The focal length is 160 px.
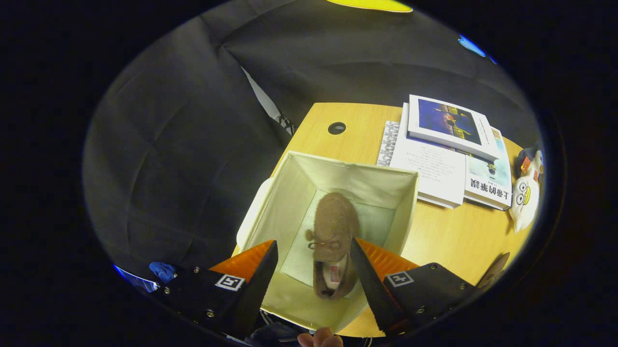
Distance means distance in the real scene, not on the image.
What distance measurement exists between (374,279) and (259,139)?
85.5 cm

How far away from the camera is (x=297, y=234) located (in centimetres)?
33.5

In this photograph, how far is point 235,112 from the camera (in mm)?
628

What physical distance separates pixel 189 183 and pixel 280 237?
1.891ft

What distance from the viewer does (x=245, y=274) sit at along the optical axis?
0.08 meters

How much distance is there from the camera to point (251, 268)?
3.44 inches

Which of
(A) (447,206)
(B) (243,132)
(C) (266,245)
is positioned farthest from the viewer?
(B) (243,132)

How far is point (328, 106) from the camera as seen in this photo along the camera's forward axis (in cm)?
54.3

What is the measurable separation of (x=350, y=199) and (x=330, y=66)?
0.51 m

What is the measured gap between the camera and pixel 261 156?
33.06 inches

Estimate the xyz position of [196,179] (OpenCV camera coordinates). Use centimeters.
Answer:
(-53.5, -0.4, 57.3)

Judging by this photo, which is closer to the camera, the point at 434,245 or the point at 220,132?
the point at 434,245

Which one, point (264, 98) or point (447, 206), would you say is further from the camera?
point (264, 98)

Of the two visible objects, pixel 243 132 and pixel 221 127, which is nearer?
pixel 221 127

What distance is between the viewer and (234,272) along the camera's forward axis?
78 mm

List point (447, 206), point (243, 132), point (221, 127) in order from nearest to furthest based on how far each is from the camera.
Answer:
1. point (447, 206)
2. point (221, 127)
3. point (243, 132)

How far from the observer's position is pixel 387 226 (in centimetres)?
28.0

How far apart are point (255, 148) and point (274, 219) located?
2.143 ft

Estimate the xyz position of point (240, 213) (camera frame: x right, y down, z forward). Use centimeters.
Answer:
(-42.6, 22.1, 82.1)

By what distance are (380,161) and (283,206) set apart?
23.1 centimetres

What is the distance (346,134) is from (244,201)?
0.69 meters

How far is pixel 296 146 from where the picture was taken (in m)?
0.50

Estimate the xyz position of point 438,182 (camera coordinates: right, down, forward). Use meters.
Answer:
(0.220, 0.005, 0.220)
